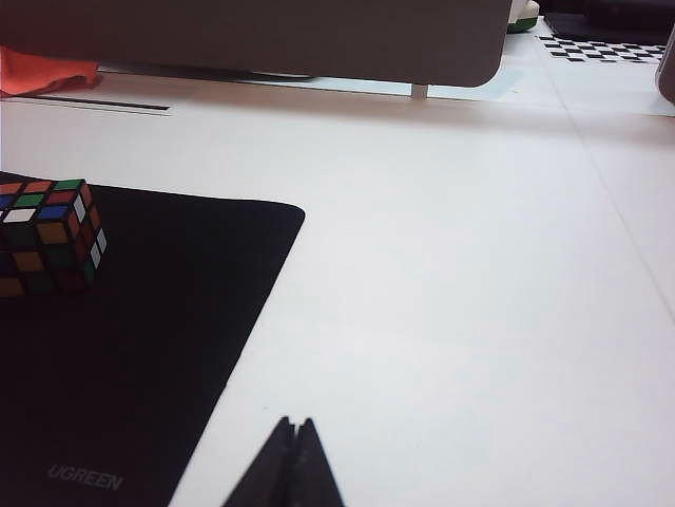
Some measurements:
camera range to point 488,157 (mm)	528
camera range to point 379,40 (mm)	644
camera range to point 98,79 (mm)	733
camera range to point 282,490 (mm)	84
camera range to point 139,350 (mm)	289
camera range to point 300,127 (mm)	591
